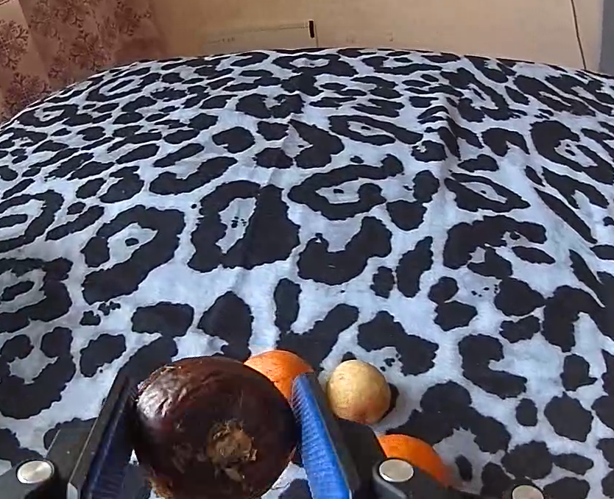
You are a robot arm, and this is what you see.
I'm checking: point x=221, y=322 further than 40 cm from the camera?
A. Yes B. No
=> B
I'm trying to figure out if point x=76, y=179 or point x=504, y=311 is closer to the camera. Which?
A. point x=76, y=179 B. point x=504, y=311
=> B
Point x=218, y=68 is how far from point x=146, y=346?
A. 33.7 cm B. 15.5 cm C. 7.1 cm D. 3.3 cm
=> A
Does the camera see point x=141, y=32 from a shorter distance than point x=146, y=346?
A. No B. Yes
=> A
